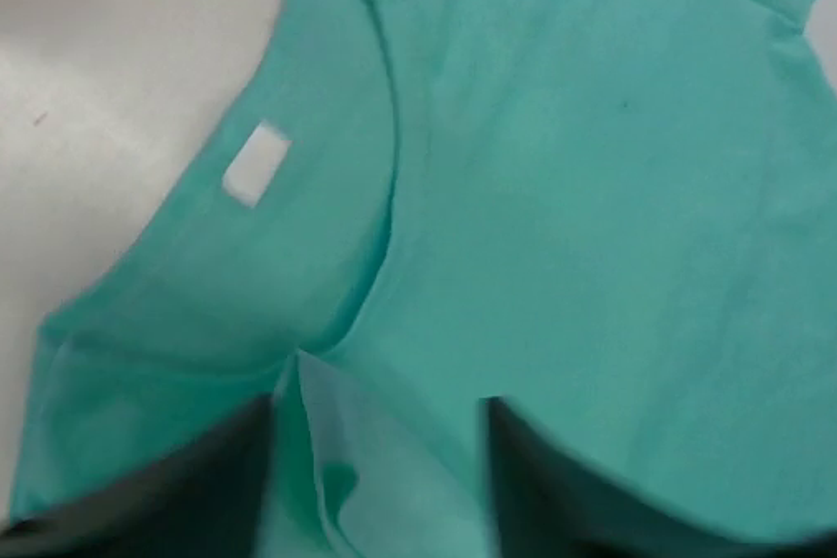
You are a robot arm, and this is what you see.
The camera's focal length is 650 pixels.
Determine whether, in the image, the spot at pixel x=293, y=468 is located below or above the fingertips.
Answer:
In the image, the spot at pixel x=293, y=468 is below the fingertips.
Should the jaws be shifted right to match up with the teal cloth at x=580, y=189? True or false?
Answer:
true
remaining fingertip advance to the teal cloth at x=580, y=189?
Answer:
It's 0.152 meters.
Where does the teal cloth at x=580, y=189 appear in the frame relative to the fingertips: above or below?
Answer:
In the frame, the teal cloth at x=580, y=189 is above the fingertips.
